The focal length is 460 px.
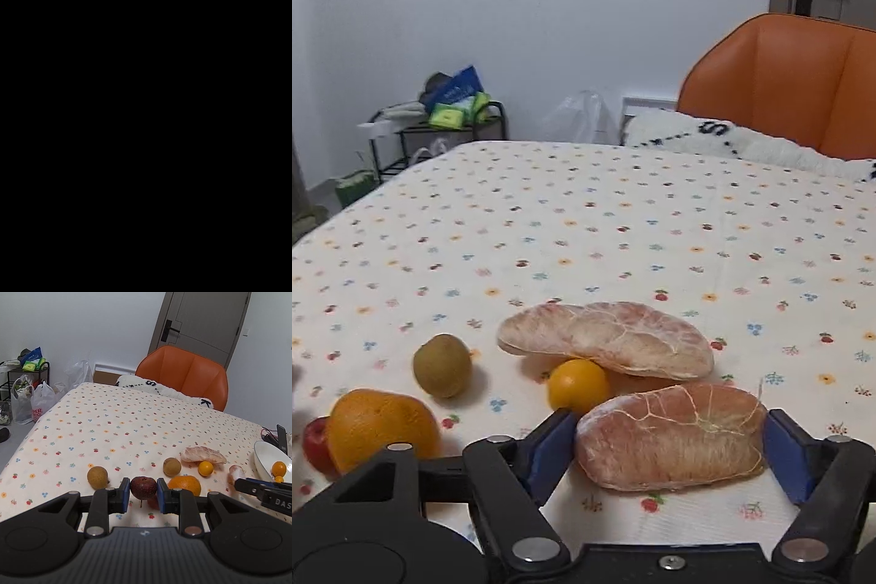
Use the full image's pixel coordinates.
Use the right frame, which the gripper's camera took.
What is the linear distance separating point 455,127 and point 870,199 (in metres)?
1.62

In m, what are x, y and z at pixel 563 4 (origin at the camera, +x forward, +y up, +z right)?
(1.475, 1.071, -0.127)

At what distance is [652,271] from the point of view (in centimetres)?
26.0

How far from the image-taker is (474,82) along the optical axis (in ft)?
5.68

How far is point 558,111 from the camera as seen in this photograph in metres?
1.48

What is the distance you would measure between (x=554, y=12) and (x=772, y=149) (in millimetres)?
1300

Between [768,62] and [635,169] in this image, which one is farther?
[768,62]

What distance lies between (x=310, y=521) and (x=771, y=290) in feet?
0.78

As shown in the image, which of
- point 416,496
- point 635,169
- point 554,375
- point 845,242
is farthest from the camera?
point 635,169

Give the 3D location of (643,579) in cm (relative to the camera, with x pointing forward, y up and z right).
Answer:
(5.0, -3.7, 0.6)

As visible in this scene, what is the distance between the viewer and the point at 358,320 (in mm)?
243

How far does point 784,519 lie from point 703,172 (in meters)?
0.32

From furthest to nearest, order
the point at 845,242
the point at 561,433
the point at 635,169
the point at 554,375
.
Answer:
the point at 635,169 > the point at 845,242 > the point at 554,375 > the point at 561,433

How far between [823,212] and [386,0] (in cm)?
220.6

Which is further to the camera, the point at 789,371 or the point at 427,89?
the point at 427,89

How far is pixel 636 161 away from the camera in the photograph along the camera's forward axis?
1.355ft

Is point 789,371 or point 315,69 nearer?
point 789,371

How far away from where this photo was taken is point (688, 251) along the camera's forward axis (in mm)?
276

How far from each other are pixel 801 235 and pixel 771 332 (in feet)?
0.38

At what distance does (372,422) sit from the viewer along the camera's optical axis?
0.14 m

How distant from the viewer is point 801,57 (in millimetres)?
625

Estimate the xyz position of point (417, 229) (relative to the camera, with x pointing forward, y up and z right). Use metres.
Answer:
(0.330, 0.047, -0.128)

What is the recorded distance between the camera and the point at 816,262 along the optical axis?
0.26m
